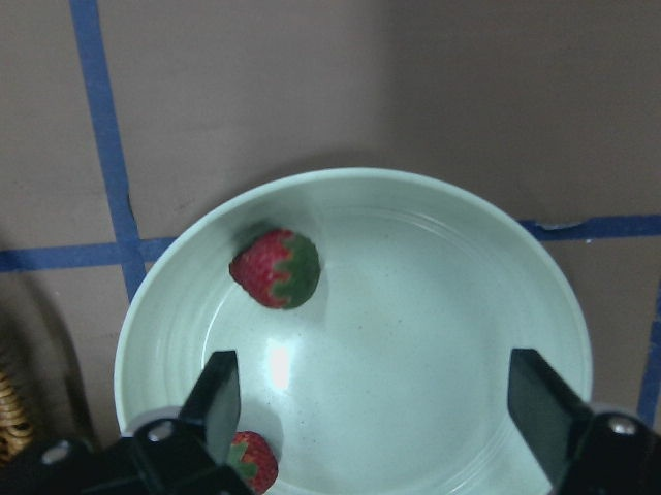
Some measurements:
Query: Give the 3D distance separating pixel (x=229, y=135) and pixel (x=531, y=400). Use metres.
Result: I'd say 0.14 metres.
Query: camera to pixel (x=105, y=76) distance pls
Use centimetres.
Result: The depth is 18 centimetres.
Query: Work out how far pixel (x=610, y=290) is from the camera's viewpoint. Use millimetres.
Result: The camera is 215 millimetres from pixel (x=610, y=290).
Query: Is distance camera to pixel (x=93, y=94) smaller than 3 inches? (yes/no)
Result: no
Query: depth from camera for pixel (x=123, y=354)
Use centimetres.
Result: Somewhere near 19 centimetres.
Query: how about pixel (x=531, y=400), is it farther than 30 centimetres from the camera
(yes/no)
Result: no
